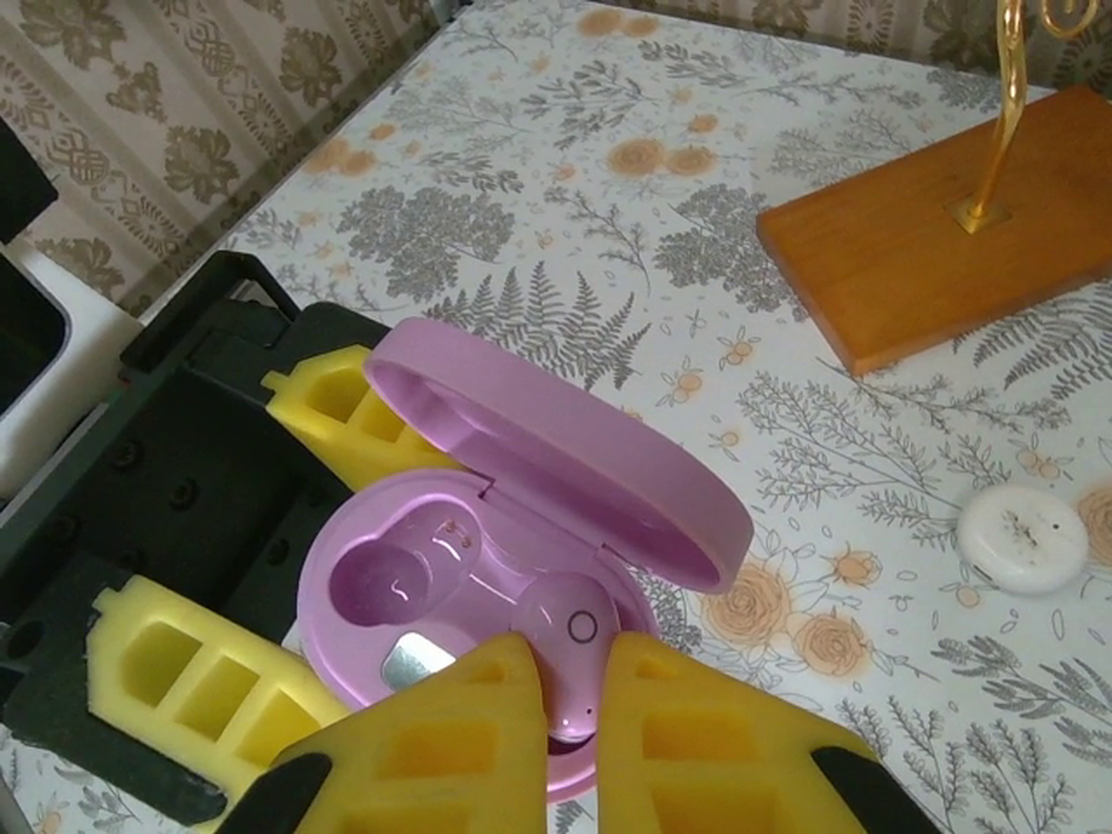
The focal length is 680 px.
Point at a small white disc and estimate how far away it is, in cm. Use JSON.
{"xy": [1025, 534], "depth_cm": 29.2}
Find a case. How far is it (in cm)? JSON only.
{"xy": [409, 574], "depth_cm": 11.4}
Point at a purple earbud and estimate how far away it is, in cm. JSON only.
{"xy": [591, 635], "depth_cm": 8.8}
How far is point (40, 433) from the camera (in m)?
0.126
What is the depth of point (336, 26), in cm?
64.5
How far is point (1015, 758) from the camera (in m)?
0.272
